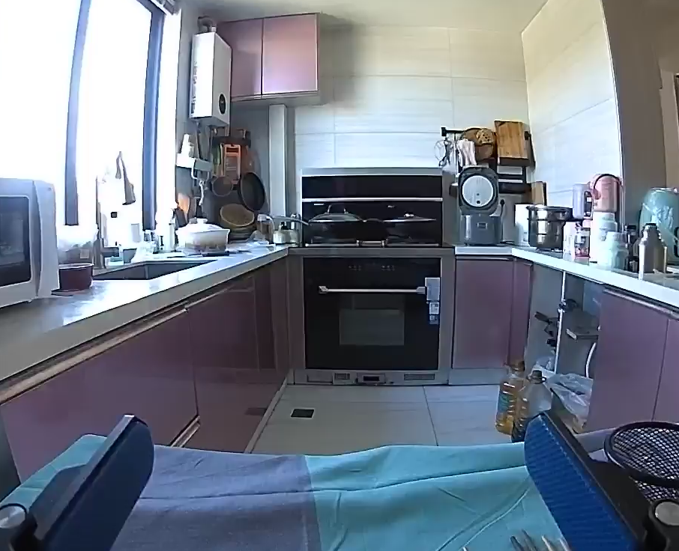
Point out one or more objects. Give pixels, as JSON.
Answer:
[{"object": "cup", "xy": [664, 467]}]

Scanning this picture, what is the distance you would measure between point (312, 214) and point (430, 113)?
1019 mm

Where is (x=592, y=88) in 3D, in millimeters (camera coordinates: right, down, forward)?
(1202, -897, 1833)

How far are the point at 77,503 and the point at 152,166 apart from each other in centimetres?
238.4

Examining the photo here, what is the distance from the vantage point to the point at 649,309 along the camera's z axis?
1.07 m

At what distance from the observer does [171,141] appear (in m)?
2.19

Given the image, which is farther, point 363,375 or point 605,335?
point 363,375

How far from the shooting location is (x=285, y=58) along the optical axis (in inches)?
101.52

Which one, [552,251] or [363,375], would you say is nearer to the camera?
[552,251]

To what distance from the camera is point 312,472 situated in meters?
0.35

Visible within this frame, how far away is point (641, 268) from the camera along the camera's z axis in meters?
1.28

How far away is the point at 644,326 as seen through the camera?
3.587 feet

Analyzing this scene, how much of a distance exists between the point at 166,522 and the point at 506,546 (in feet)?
0.73

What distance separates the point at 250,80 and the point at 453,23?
137.3 cm

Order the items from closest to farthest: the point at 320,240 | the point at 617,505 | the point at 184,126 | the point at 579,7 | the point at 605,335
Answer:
the point at 617,505 < the point at 605,335 < the point at 579,7 < the point at 184,126 < the point at 320,240

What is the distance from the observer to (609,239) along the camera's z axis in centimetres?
151.2

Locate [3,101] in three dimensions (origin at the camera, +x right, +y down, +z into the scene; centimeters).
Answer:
(-105.7, -55.9, 109.6)

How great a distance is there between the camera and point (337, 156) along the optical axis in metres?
2.89
